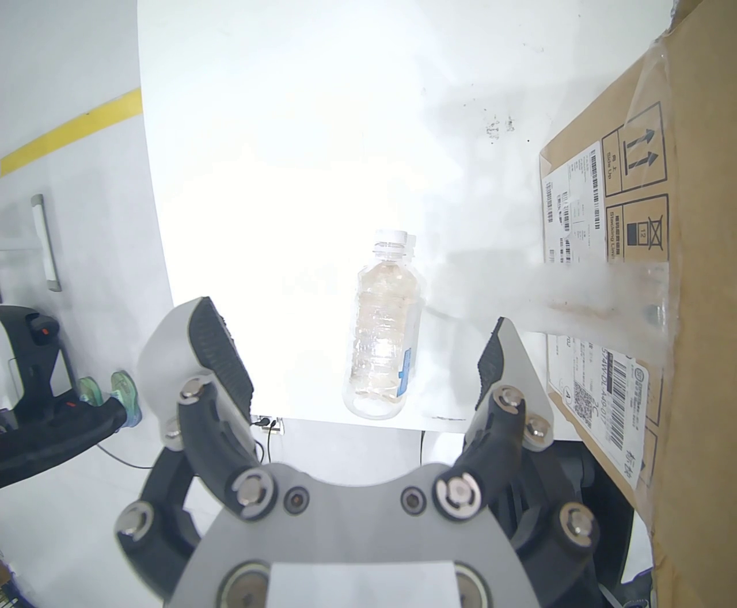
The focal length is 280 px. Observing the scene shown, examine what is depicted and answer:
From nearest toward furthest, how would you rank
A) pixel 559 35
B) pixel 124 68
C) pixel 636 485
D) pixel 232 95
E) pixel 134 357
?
pixel 636 485
pixel 559 35
pixel 232 95
pixel 124 68
pixel 134 357

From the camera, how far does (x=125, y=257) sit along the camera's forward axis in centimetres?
116.2

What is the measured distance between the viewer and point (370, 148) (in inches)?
10.86

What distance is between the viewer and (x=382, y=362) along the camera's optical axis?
0.890 ft

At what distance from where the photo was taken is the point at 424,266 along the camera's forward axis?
28.7 cm

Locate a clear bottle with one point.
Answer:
(381,341)

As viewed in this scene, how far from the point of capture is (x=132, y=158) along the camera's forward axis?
1052 millimetres

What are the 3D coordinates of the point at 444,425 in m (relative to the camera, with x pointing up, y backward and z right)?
(-0.137, -0.316, 0.098)

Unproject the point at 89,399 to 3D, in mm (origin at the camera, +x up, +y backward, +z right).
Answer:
(-471, -1311, -1374)

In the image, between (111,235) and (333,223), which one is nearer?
(333,223)

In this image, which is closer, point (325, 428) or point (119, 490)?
point (325, 428)

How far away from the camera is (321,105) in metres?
0.278

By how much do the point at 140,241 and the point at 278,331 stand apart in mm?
1179

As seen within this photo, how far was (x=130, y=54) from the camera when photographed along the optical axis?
96.2 cm

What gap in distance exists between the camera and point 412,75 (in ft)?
0.830

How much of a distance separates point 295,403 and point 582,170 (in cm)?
36.5

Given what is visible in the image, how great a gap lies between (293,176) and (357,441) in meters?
1.011

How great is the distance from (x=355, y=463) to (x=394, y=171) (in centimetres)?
110.3
